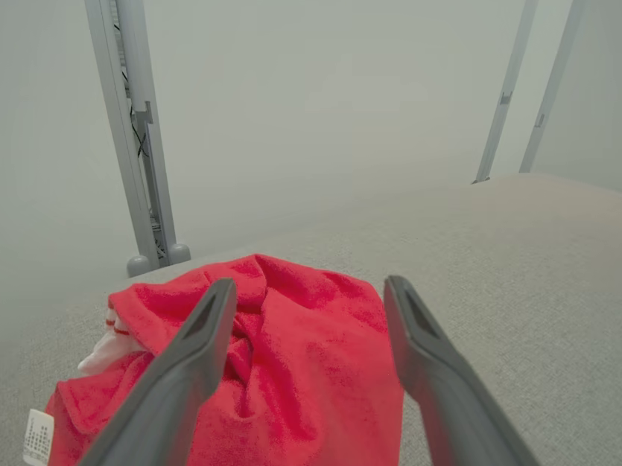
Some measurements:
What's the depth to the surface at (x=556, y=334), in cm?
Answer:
Roughly 29.0 centimetres
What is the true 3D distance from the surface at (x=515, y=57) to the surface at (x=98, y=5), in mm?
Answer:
Roughly 970 millimetres
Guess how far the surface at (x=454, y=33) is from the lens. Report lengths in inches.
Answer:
Roughly 33.0 inches
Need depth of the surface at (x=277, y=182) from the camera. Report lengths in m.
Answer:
Roughly 0.766 metres
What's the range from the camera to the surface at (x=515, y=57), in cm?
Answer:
Roughly 98.5 centimetres
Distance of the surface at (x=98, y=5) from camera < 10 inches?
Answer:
No
